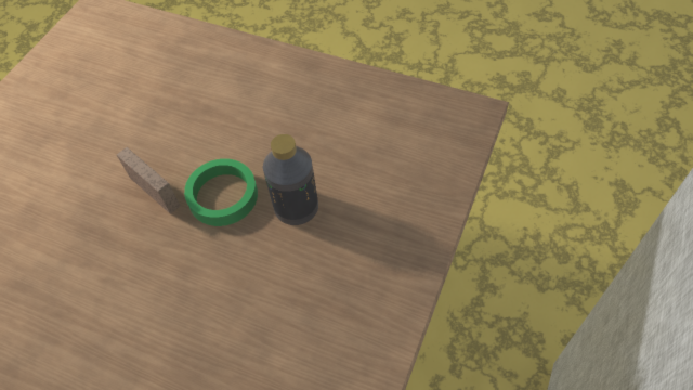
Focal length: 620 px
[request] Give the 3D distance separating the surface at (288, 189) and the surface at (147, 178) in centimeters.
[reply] 20.4
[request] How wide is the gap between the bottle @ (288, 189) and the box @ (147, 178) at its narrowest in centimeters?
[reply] 13.3
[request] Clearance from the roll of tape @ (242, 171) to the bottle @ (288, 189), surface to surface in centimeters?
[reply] 2.6
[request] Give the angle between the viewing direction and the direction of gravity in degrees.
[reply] 34
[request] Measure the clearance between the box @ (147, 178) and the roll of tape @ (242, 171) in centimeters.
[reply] 1.2
